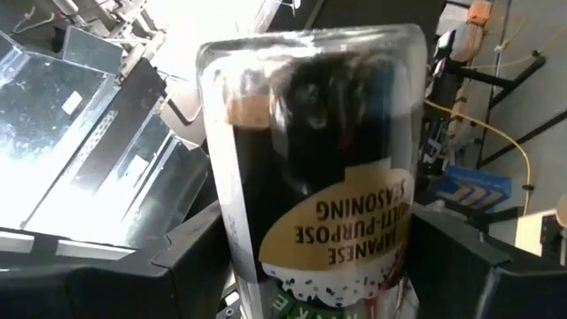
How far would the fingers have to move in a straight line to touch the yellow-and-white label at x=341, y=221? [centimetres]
3.9 centimeters.

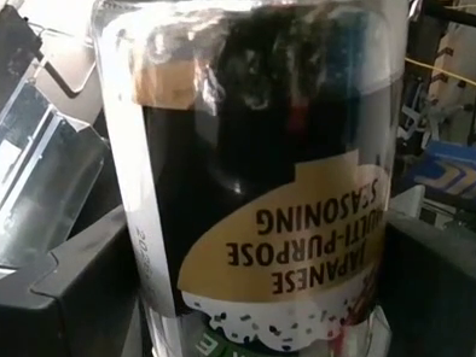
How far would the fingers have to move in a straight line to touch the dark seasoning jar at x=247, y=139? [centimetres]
4.9 centimeters.

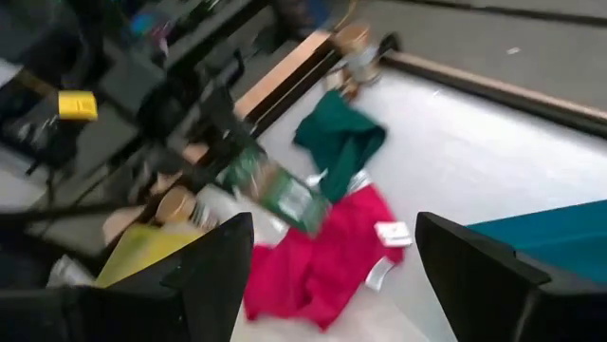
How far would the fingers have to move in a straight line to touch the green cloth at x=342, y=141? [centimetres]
44.0 centimeters.

